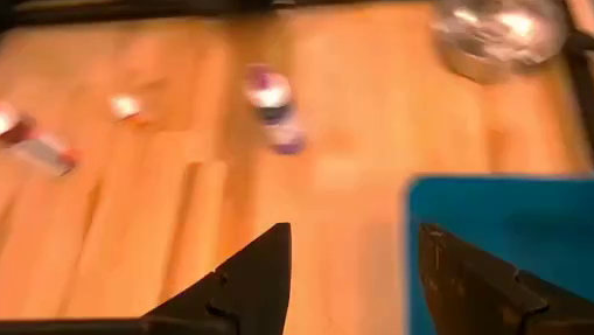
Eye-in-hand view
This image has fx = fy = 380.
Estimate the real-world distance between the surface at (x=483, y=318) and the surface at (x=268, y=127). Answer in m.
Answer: That's roughly 0.298 m.
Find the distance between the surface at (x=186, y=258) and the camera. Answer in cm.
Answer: Around 37.4 cm.
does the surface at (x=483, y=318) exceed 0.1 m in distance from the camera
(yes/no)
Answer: No.
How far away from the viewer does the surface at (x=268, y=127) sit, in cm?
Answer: Close to 35.2 cm.
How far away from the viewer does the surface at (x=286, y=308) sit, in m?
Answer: Its depth is about 0.096 m.
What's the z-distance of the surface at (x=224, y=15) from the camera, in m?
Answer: Roughly 0.519 m.
